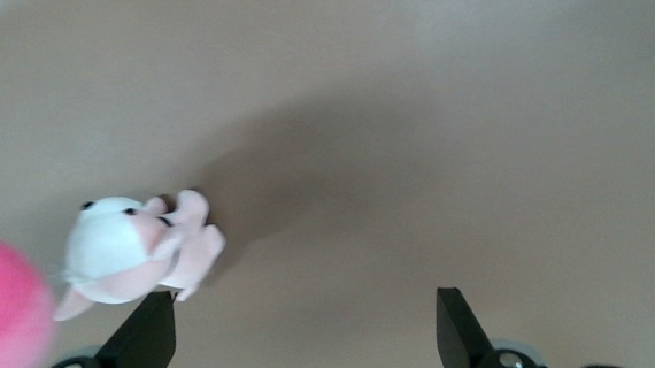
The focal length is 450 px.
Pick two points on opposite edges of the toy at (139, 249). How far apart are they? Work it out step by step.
Real size: about 18.5 cm
Endpoints: (67, 262), (223, 236)
Size in pixels = sqrt((223 - 67)^2 + (262 - 236)^2) = 158 px
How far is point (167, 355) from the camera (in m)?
0.142
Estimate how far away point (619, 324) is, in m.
0.544
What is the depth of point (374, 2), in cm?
51.2
